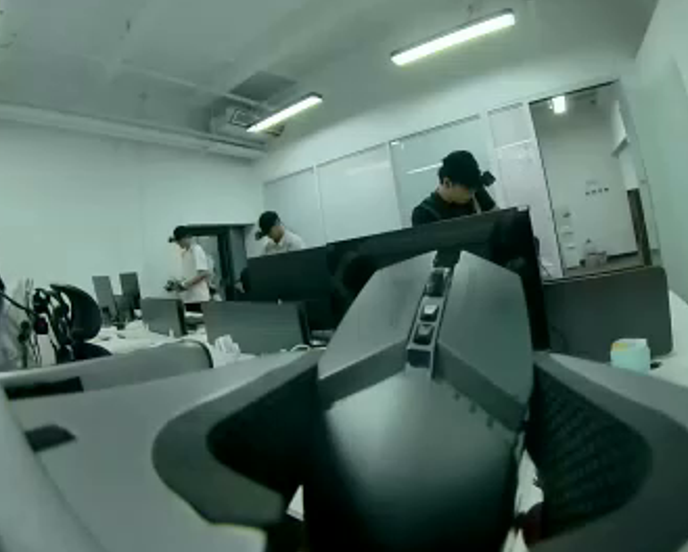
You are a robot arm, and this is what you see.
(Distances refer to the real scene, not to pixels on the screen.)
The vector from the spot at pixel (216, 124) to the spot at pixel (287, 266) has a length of 3.63 meters.
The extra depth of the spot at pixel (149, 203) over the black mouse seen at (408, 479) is 3.77 meters.
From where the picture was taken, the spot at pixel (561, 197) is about 2.66 meters away.
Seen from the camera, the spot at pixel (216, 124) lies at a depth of 4.10 meters.
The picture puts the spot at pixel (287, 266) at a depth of 1.49 meters.
